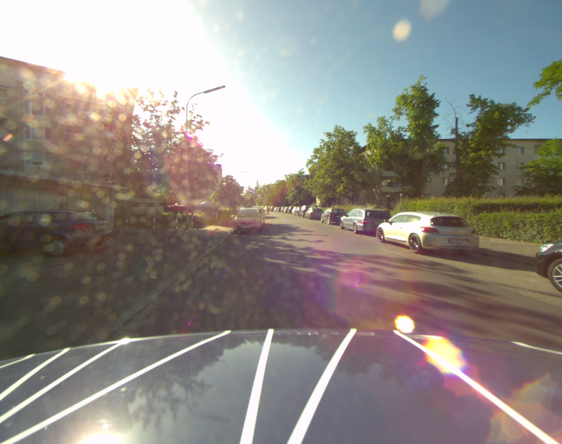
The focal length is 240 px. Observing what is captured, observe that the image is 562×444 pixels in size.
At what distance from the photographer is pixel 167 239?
11.7 m

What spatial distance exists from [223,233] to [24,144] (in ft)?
87.1

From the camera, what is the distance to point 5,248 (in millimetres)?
6691

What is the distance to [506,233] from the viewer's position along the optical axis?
10577 mm

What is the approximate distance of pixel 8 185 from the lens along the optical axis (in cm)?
899

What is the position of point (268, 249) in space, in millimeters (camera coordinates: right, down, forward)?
(-499, 1047, 9525)

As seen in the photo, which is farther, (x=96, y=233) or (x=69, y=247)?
(x=96, y=233)

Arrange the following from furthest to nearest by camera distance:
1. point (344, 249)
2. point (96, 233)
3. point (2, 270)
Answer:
point (344, 249) → point (96, 233) → point (2, 270)

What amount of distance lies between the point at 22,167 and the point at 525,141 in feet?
240

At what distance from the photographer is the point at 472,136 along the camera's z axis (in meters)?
28.5

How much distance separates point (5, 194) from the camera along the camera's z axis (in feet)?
29.1

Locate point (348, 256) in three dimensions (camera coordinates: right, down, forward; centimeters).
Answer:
(218, 112, 811)

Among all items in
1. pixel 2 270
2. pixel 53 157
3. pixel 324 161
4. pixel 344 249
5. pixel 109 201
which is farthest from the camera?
pixel 324 161

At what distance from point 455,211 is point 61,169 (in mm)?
36113

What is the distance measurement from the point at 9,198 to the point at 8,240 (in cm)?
410

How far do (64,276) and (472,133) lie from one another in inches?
1514

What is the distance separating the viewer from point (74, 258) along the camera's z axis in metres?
7.49

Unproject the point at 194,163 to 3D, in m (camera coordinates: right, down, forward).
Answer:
(-7.49, -5.01, 20.46)

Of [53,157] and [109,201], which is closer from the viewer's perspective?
[109,201]

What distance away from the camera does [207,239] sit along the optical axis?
40.0ft

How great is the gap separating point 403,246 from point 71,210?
1545 centimetres

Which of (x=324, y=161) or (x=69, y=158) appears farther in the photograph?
(x=324, y=161)

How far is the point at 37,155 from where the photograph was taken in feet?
85.4
